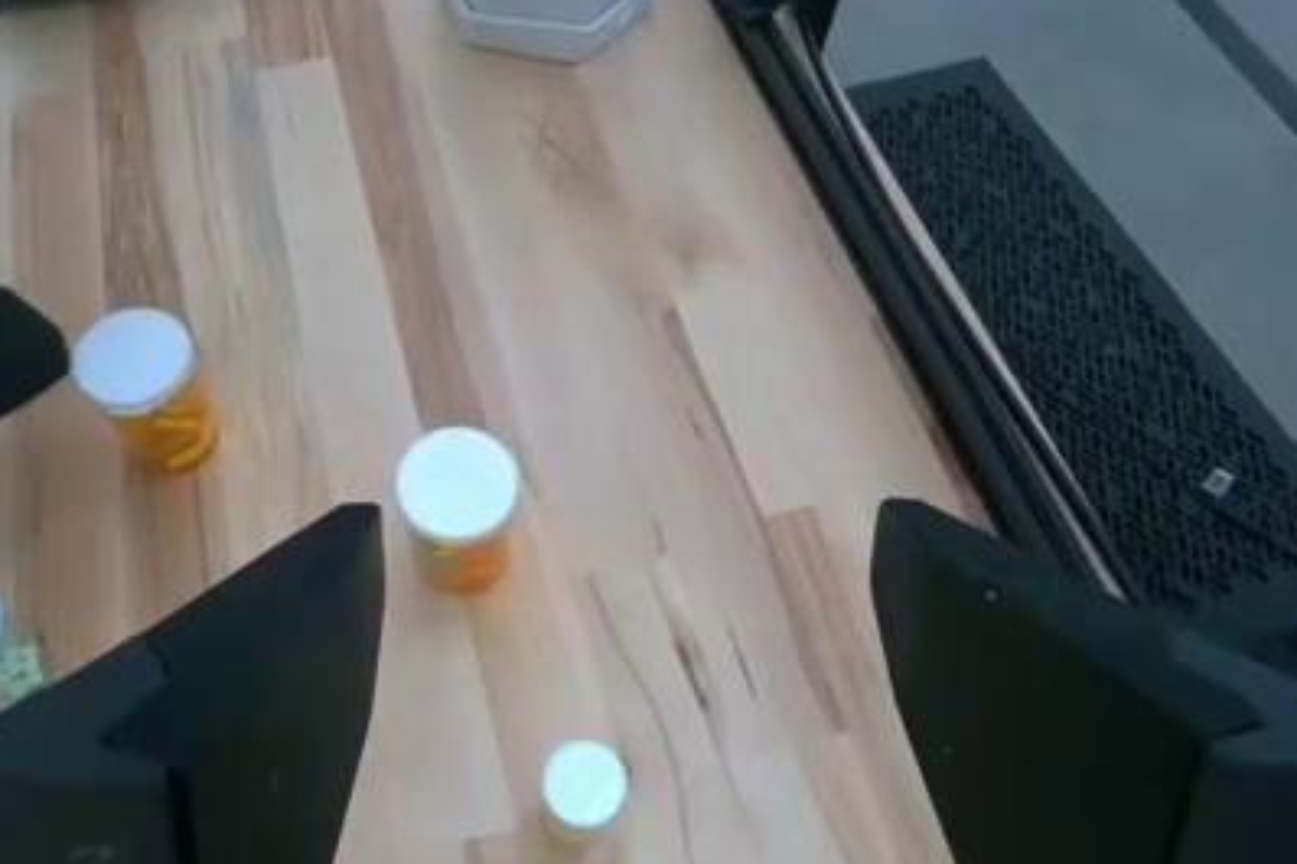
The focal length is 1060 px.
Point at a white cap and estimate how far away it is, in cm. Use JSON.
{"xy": [457, 474], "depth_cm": 38.8}
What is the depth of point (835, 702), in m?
0.41
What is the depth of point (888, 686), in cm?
41.3
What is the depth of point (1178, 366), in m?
0.82
